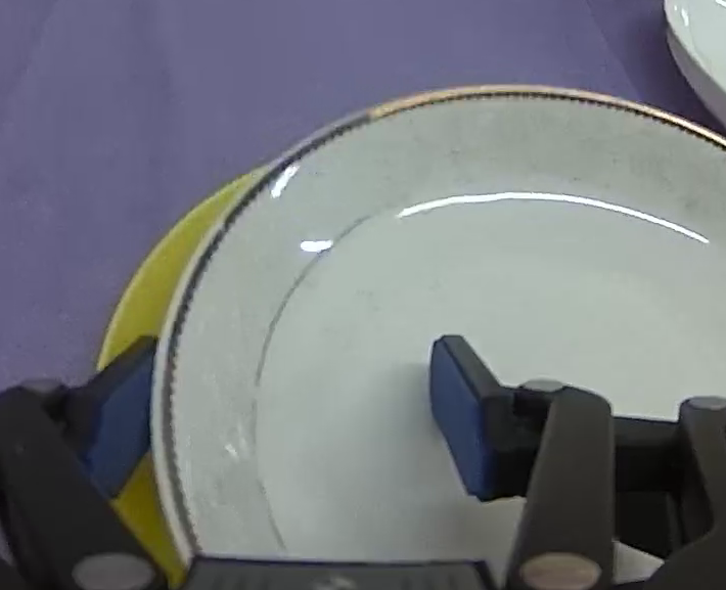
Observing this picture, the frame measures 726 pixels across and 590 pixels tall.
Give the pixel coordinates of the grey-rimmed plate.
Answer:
(534, 306)

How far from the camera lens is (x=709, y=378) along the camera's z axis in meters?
0.168

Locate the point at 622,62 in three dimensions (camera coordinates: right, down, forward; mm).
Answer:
(115, -99, 311)

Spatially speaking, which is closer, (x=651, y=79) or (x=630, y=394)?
(x=630, y=394)

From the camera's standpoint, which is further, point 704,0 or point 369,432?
point 704,0

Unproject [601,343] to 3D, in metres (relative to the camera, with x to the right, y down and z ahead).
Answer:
(0.054, 0.012, 0.169)

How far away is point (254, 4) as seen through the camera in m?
0.294

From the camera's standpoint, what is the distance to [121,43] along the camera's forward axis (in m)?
0.262

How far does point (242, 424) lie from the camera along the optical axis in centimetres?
13.6

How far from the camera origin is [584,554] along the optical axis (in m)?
0.066

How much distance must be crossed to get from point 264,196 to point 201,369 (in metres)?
0.041

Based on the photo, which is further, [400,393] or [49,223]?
[49,223]

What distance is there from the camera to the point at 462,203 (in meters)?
0.184

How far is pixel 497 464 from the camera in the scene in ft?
0.348

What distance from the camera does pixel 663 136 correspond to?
18.7cm

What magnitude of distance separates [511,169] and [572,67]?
0.452 ft

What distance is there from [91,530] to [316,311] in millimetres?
91

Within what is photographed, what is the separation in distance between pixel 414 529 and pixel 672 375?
0.233ft
